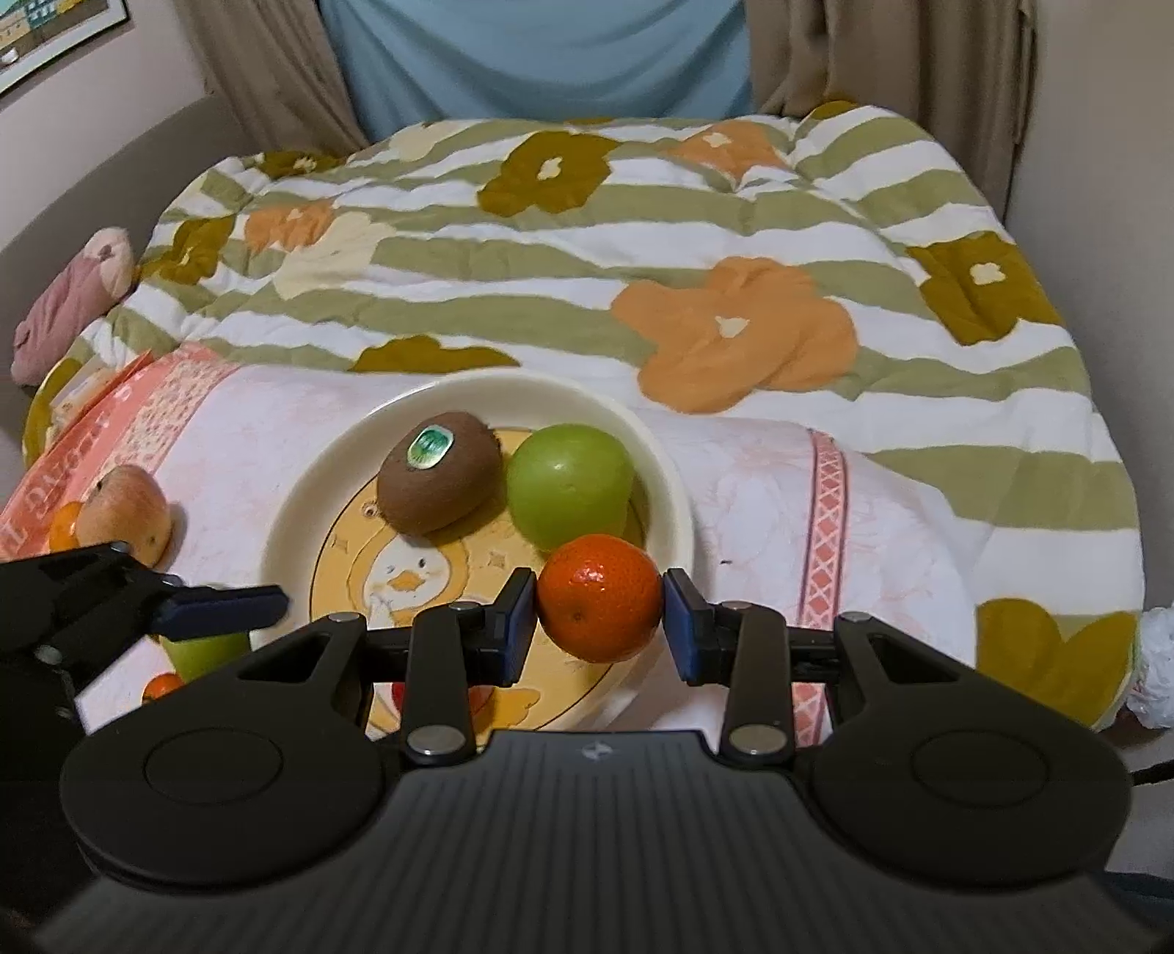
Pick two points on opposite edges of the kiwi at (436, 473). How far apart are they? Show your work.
Physical span ≈ 4.9 cm
Edges: (415, 426), (459, 523)
Span in pixels = √((459 - 415)² + (523 - 426)²) = 107 px
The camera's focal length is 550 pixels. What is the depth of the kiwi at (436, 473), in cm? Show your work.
Distance from the camera = focal length · physical span / span in pixels = 550 · 4.9 / 107 = 25.2 cm
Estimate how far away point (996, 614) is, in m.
0.344
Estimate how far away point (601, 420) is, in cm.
25.2
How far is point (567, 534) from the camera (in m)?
0.210
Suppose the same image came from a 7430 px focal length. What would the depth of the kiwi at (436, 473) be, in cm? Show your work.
Distance from the camera = focal length · physical span / span in pixels = 7430 · 4.9 / 107 = 340.3 cm
